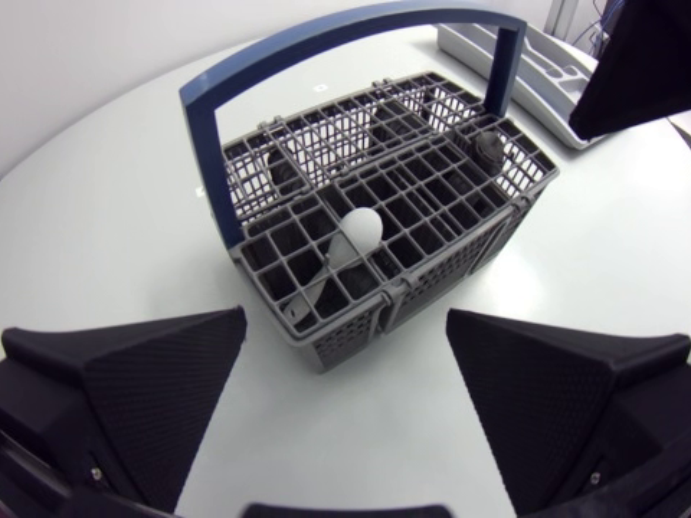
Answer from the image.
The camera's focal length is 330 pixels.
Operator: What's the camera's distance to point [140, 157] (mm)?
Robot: 374 mm
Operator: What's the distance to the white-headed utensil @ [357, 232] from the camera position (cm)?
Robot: 16.4 cm
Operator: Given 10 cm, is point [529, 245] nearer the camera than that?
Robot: nope
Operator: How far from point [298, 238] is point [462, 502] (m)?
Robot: 0.237 m
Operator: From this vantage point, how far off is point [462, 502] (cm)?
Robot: 19.2 cm
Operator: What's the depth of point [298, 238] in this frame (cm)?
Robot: 17.4 cm
